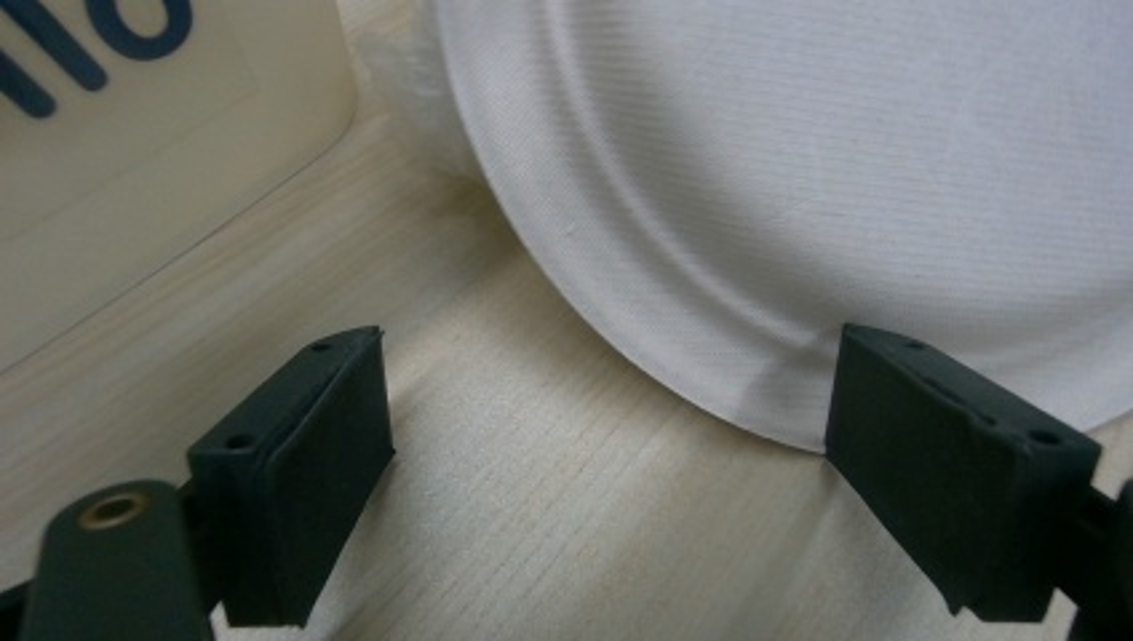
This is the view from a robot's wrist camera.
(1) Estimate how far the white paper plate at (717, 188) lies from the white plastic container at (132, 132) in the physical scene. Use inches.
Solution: 3.8 inches
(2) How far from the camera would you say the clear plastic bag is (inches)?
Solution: 5.8 inches
